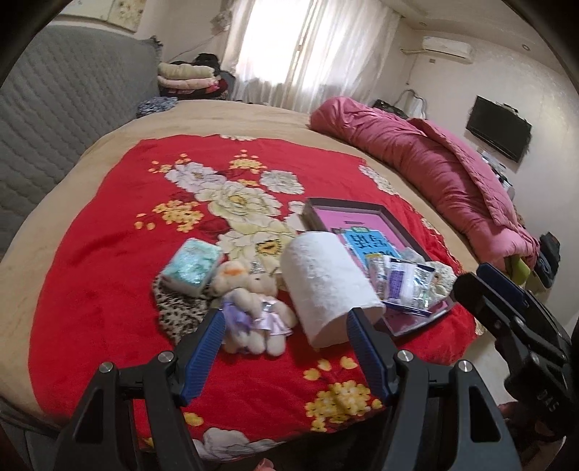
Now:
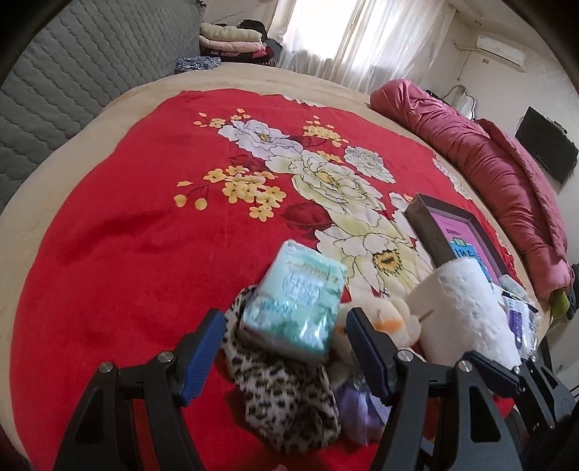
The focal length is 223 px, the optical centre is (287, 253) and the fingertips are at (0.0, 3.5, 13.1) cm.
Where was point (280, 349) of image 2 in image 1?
[176, 285]
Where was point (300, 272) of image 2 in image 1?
[191, 251]
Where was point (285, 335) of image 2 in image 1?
[177, 277]
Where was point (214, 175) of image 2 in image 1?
[159, 208]
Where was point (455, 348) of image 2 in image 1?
[300, 291]
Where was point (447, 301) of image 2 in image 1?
[292, 261]
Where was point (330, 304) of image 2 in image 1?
[203, 264]
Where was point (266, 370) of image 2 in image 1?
[172, 299]
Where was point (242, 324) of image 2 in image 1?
[161, 275]
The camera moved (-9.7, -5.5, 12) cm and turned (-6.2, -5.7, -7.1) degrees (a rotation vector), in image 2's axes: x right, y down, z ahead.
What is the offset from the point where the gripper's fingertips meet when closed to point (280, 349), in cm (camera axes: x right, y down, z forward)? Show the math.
In image 1: (176, 285)
Lens distortion: small
Corrected for the turn = (176, 285) rotated by (6.2, 5.7, 7.1) degrees = (202, 248)
Disparity in y = 248 - 349 = -101 px
Pixels from centre = 248 - 253 = -5 px
Depth = (focal length * move down - pixels from centre * move ahead) / disparity = (223 * (-5.5) - (-5) * 12) / (-101) = (-1226.5 - (-60)) / (-101) = -1166.5 / (-101) = 11.5 cm
Right of the camera ≈ -0.4 cm
Down from the camera ≈ 5.3 cm
Offset = (right, down, depth) - fingertips = (-0.4, 5.3, 11.5) - (0.0, 3.5, 13.1) = (-0.4, 1.8, -1.6) cm
Between the fingers? maybe
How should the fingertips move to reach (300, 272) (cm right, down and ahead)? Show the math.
In image 1: (191, 251)
Lens distortion: too large to triangulate
Estimated depth ≈ 14.0 cm
Right of the camera = (x - centre x) * depth / focal length = (300 - 287) * 14.0 / 223 = 0.8 cm
Down from the camera = (y - centre y) * depth / focal length = (272 - 253) * 14.0 / 223 = 1.2 cm
Offset = (right, down, depth) - fingertips = (0.8, 1.2, 14.0) - (0.0, 3.5, 13.1) = (0.8, -2.3, 0.9) cm
Between the fingers? no
